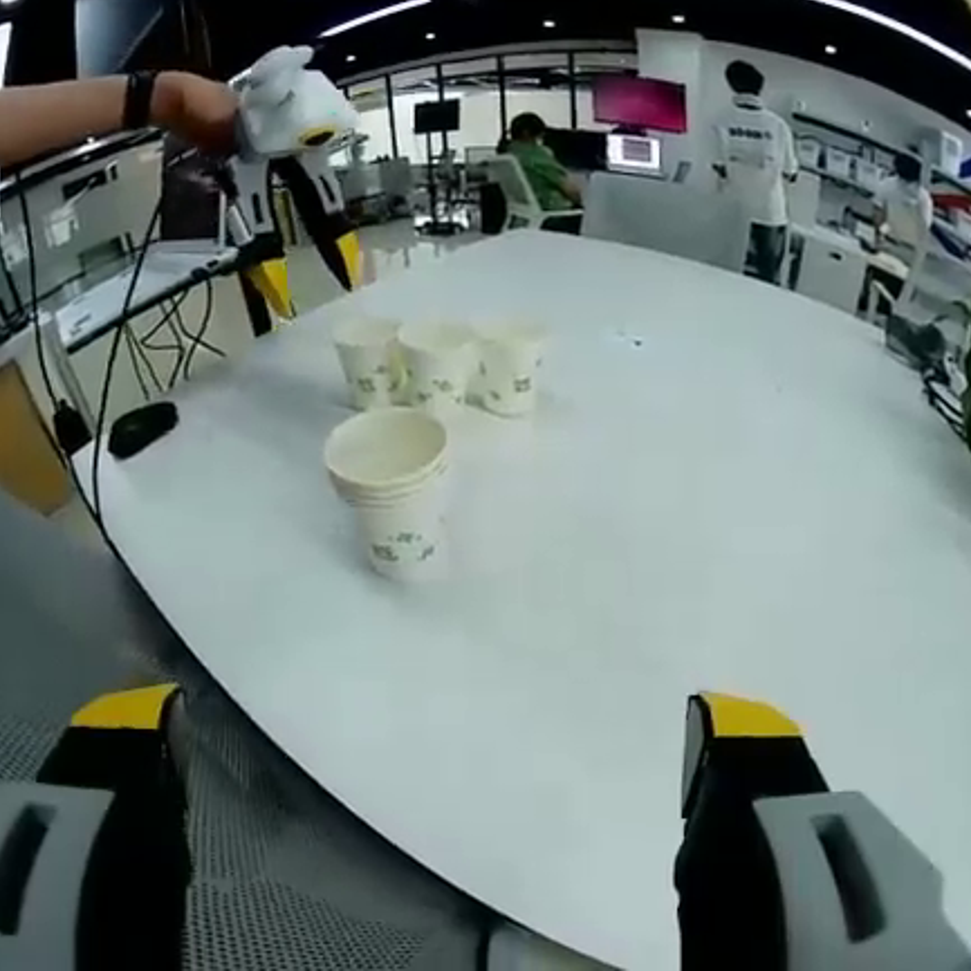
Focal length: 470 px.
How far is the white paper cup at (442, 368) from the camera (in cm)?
42.7
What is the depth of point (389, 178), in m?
4.64
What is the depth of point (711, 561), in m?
0.30
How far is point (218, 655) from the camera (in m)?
0.28
